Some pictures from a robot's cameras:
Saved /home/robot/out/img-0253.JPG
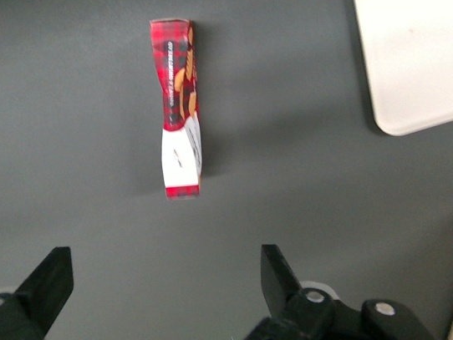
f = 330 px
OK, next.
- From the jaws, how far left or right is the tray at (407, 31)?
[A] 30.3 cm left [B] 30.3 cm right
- B
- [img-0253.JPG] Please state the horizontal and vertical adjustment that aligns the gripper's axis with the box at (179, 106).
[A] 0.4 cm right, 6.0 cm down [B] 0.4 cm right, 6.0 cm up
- B
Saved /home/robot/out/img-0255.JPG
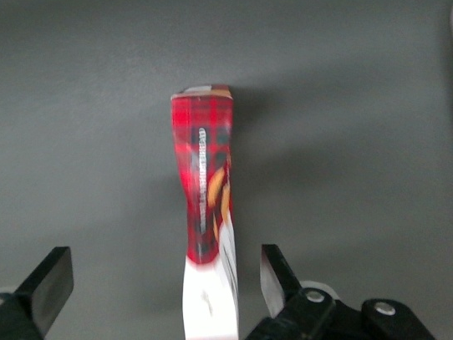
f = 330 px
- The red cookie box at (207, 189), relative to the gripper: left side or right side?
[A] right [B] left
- A
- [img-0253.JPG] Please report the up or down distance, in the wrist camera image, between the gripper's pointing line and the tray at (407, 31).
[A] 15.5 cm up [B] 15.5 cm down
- A
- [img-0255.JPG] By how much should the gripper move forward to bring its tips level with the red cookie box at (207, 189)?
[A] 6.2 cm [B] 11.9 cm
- A
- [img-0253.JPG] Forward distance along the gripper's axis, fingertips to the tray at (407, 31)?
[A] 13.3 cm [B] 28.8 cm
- B
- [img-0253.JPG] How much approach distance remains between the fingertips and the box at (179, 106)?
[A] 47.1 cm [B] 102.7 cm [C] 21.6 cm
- C
